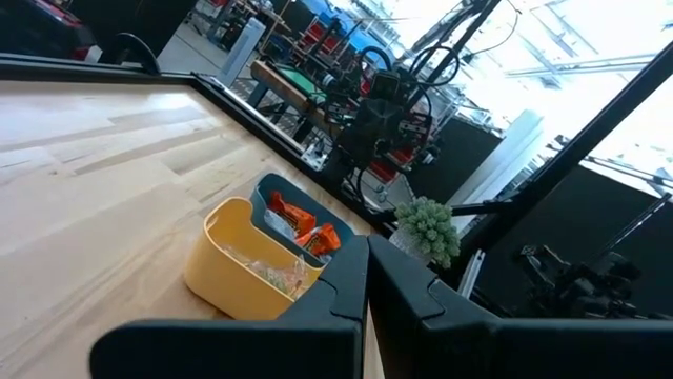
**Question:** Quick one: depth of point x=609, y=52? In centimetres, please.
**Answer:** About 368.5cm from the camera.

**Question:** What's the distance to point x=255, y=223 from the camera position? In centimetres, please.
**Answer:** 38.8cm, roughly.

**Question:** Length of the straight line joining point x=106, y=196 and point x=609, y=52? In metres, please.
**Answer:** Roughly 4.879m.

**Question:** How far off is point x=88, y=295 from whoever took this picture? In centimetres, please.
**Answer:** 23.9cm.

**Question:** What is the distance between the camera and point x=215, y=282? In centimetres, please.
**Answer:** The camera is 28.6cm from point x=215, y=282.

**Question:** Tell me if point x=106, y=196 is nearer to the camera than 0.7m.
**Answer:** Yes.

